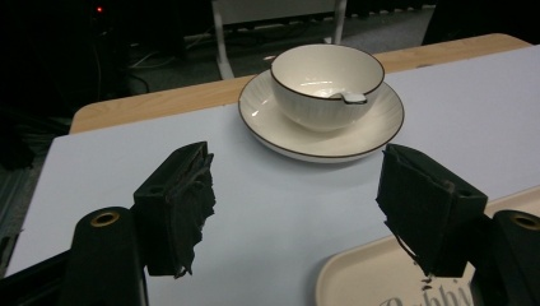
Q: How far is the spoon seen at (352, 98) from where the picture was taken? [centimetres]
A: That's 21.3 cm.
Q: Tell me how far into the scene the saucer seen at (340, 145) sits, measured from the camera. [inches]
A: Maybe 11.4 in.
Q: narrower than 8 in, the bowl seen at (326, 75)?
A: Yes.
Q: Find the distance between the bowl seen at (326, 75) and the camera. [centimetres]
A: Depth: 32.6 cm.
